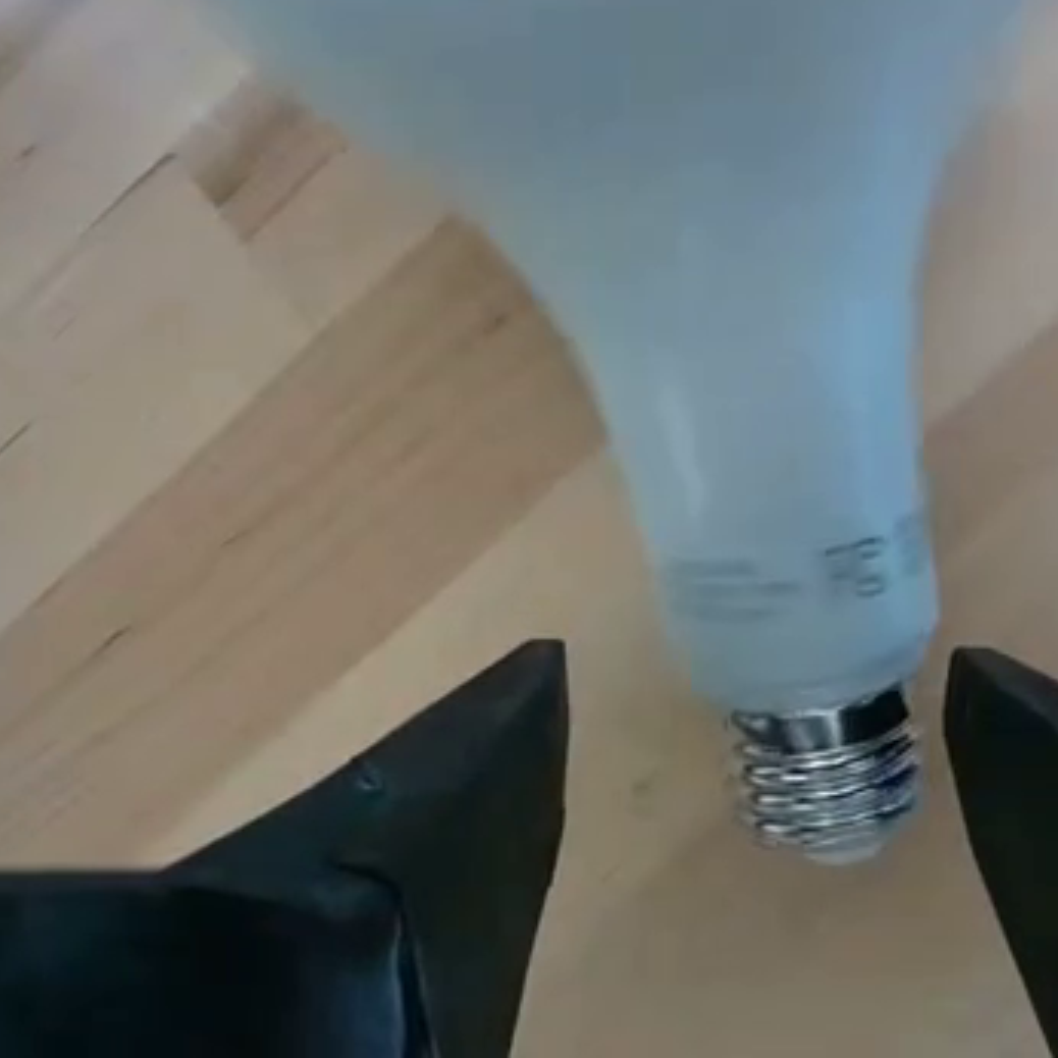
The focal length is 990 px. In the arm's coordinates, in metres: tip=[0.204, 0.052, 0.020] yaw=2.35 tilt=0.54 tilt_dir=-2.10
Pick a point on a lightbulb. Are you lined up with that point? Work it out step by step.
Lightbulb: pixel (707, 356)
Spot straight below the gripper: (731, 690)
Error right in the picture ≈ -0.002 m
Error up in the picture ≈ 0.037 m
Picture right, in the arm's axes = (cos(yaw), sin(yaw)) = (cos(2.35), sin(2.35)) = (-0.703, 0.711)
Picture up, in the arm's axes = (-sin(yaw), cos(yaw)) = (-0.711, -0.703)
Move = error right × picture right + error up × picture up = -0.002 × (-0.703, 0.711) + 0.037 × (-0.711, -0.703) = (-0.025, -0.027) m
Goal = tip + move = (0.204, 0.052) + (-0.025, -0.027) = (0.179, 0.025) m
Distance to move = √((-0.025)² + (-0.027)²) = 0.037 m
Lined up (within 0.02 m)? 0.037 ≥ 0.02, so no
